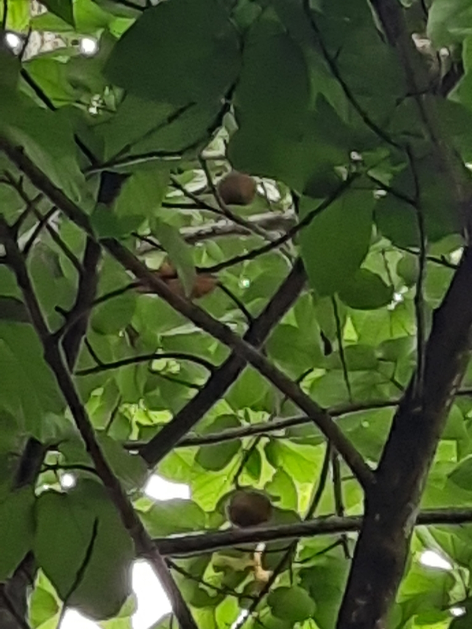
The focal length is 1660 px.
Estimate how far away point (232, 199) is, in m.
1.991
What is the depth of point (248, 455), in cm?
207.0
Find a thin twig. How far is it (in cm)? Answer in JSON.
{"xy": [287, 233], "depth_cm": 147.3}
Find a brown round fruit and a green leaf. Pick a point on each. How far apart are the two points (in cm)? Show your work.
Brown round fruit: at (248, 508), depth ≈ 187.7 cm
Green leaf: at (74, 544), depth ≈ 131.6 cm
Difference across the image ≈ 14.8 cm
Depth difference = 187.7 - 131.6 = 56.1 cm
Total distance = √(difference across the image² + depth difference²) = √(14.8² + 56.1²) = 58.0 cm
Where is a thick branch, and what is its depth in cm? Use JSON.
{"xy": [225, 371], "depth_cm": 173.5}
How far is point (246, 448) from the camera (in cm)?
207.8
